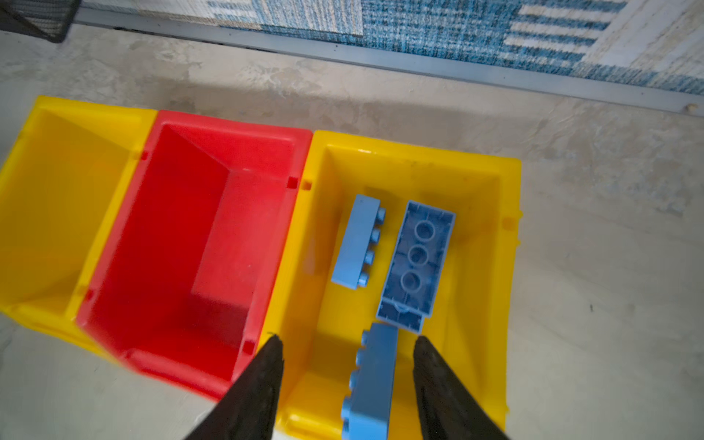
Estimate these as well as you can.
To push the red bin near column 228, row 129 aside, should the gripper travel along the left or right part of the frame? left
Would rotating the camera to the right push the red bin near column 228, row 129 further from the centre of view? yes
